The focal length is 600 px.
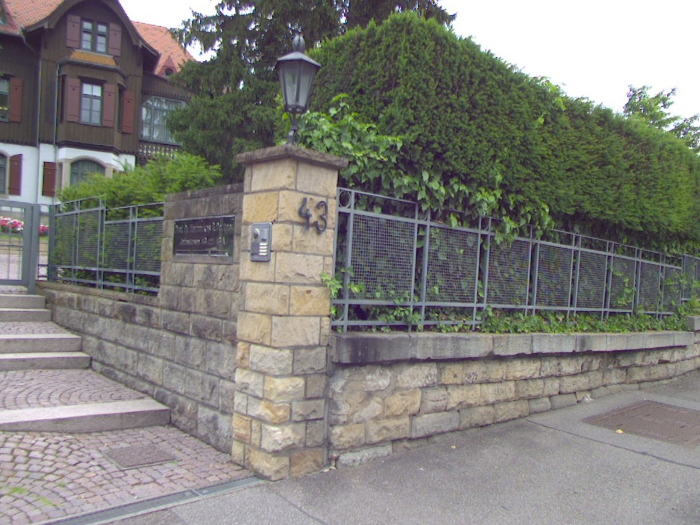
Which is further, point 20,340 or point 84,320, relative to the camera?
point 84,320

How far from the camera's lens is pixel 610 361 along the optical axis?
722 cm

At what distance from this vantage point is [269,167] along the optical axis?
408 centimetres

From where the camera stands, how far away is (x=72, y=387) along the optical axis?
5.28 m

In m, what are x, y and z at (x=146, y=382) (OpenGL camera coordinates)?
(-1.91, -1.08, -5.44)

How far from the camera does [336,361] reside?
13.7 feet

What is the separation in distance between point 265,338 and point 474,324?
2.22 m

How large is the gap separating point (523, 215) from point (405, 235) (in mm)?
1593

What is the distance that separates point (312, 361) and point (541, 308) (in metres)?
3.23

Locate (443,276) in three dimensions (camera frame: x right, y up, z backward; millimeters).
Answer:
(805, -126, -5264)

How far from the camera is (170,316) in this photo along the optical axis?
5131 mm

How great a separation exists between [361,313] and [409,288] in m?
0.45

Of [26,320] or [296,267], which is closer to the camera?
[296,267]

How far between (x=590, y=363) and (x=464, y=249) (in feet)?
7.64

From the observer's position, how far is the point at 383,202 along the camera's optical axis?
482 centimetres

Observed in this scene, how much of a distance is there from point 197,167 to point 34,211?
352cm

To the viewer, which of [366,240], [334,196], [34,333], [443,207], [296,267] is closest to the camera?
[296,267]

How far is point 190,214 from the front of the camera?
497 cm

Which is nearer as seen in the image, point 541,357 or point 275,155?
point 275,155

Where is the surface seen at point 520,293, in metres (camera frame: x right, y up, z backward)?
(1.65, -0.29, -5.93)

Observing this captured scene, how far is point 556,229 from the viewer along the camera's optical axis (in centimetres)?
650

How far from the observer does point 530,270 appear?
19.9ft

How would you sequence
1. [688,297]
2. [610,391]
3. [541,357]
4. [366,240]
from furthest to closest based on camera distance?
[688,297], [610,391], [541,357], [366,240]
